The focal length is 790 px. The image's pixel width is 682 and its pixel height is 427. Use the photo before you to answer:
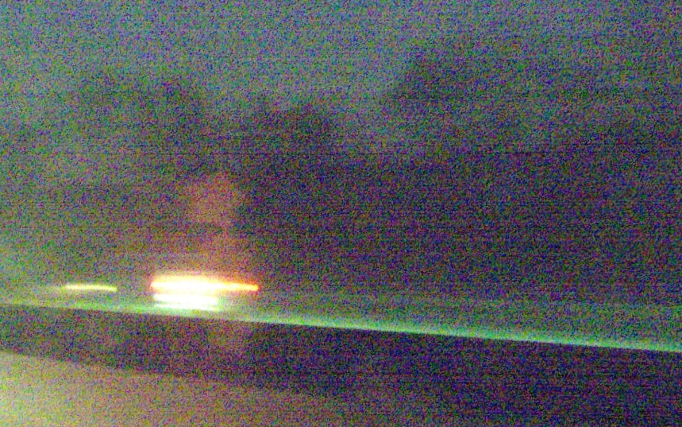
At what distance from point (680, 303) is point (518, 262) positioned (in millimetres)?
7937

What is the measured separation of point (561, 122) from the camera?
40028 mm

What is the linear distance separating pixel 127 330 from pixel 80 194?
2092 inches

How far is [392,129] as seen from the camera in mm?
44940

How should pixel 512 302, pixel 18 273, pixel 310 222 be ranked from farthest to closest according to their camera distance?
pixel 18 273 → pixel 310 222 → pixel 512 302

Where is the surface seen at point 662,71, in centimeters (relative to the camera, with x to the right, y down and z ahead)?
(1230, -528, 3211)

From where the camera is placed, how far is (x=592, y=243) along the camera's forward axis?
32.6 m

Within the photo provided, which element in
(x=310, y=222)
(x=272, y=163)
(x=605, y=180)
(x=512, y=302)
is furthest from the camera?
(x=272, y=163)

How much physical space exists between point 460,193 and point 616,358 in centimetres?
3648

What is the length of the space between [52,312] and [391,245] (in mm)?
32627

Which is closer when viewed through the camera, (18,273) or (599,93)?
(599,93)

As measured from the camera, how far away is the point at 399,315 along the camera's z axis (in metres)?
5.27

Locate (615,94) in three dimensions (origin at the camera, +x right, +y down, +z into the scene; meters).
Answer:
(10.14, -4.29, 30.83)

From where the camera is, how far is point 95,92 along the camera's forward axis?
5926cm

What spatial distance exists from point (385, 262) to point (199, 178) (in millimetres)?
16650

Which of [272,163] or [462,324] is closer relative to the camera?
[462,324]

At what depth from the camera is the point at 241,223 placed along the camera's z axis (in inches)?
1968

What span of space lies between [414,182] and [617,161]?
1059 cm

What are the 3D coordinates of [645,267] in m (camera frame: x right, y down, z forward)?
(11.10, 1.96, 30.16)

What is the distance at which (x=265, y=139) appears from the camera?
172ft

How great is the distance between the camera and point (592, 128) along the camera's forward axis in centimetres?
3299

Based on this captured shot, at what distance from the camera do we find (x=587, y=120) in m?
33.2

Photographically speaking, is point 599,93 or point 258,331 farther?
point 599,93
